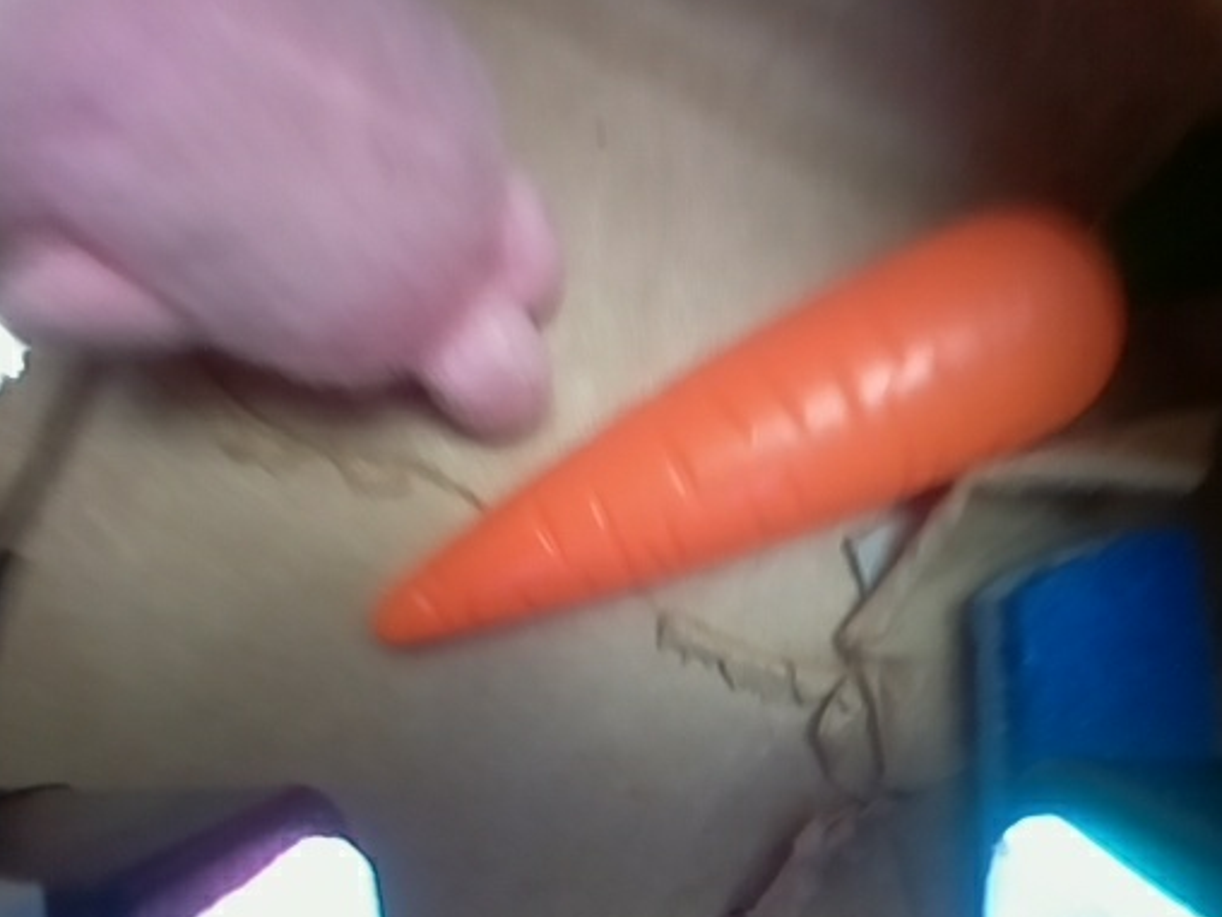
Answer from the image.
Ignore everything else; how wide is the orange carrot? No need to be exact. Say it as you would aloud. two centimetres
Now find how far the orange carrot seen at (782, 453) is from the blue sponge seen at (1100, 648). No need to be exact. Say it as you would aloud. five centimetres
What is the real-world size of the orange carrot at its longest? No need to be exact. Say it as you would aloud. ten centimetres
